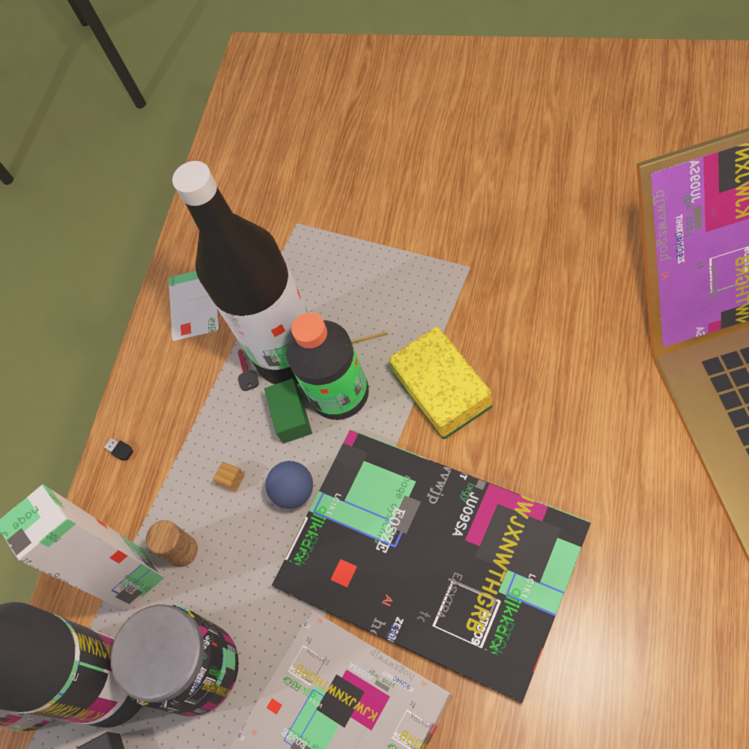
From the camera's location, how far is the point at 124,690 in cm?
71.2

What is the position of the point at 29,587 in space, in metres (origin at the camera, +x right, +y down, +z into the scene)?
(-0.668, 0.413, 1.698)

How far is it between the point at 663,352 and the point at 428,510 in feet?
0.912

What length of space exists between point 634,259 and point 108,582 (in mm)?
613

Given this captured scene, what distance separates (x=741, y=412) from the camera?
0.819m

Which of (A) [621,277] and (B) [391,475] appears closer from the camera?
(B) [391,475]

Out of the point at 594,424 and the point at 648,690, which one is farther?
the point at 594,424

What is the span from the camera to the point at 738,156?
74.0 centimetres

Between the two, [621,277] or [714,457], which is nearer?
[714,457]

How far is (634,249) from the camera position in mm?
930

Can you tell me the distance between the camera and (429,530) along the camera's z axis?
823mm

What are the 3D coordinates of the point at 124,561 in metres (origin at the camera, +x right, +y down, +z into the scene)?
(-0.223, 0.167, 0.782)

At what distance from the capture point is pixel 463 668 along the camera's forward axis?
2.507 ft

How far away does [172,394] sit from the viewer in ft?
3.105

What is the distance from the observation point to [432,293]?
94.6 cm

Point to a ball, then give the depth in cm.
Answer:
(289, 484), 82.9 cm

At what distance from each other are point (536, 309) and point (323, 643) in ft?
1.312

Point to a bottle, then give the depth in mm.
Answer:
(326, 367), 807 mm

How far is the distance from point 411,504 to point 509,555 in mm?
104
